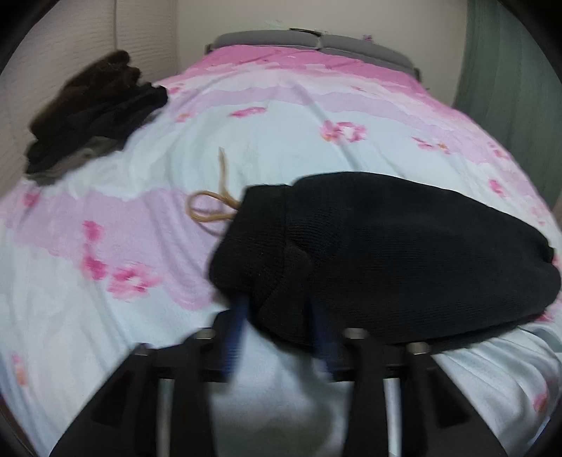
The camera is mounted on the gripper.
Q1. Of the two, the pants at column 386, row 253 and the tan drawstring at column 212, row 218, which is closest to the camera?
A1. pants

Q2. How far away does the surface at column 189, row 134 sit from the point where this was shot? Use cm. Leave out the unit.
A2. 29.5

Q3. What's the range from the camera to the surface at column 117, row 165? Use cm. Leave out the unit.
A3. 25.4

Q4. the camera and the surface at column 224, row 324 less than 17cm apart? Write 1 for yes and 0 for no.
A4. 1

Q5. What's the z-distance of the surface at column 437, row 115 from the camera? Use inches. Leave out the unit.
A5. 19.9

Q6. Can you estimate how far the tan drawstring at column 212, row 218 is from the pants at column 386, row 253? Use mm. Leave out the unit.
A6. 142

